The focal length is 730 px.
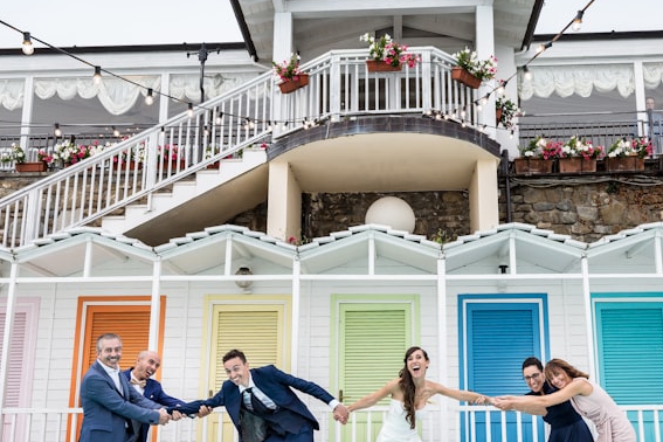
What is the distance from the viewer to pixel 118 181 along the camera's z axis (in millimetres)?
10145

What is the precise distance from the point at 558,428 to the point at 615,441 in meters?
0.49

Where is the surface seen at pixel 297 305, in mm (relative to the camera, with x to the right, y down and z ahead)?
(-341, 870, 7436)

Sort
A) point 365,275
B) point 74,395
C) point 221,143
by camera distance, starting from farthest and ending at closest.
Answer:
point 221,143, point 74,395, point 365,275

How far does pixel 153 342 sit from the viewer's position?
7485 millimetres

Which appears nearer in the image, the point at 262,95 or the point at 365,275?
the point at 365,275

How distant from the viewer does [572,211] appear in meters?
10.7

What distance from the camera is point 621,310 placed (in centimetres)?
841

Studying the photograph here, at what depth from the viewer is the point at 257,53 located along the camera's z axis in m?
13.2

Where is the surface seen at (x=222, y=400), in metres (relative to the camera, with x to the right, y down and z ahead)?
(-0.86, 1.43, 5.80)

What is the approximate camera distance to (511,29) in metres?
11.9

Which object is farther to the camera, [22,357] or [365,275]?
[22,357]

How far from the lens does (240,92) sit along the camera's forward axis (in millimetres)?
10491

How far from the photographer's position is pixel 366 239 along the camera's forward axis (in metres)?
7.38

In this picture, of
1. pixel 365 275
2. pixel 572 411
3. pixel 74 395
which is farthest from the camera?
pixel 74 395

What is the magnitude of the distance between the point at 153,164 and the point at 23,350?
290 cm

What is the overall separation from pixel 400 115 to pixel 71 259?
14.5ft

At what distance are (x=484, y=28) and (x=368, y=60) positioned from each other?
2.18 metres

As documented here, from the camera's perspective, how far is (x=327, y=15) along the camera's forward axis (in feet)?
38.0

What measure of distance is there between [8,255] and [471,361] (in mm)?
5221

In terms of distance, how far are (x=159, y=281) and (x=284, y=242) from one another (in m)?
1.39

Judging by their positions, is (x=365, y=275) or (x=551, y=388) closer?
(x=551, y=388)

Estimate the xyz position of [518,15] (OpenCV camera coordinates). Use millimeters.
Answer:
(2994, -3271, 11582)
